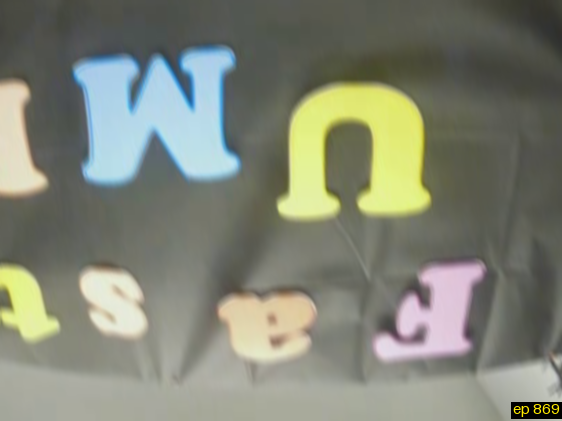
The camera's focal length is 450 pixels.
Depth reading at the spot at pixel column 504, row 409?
252.5 centimetres.

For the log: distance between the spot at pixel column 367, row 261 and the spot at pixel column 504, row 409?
242.8 centimetres.

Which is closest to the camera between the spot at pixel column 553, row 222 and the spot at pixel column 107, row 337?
The spot at pixel column 553, row 222.

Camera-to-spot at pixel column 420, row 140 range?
94.6 centimetres.

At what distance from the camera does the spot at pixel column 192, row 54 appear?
88.9 centimetres.

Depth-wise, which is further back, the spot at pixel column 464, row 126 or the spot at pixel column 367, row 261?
The spot at pixel column 367, row 261.

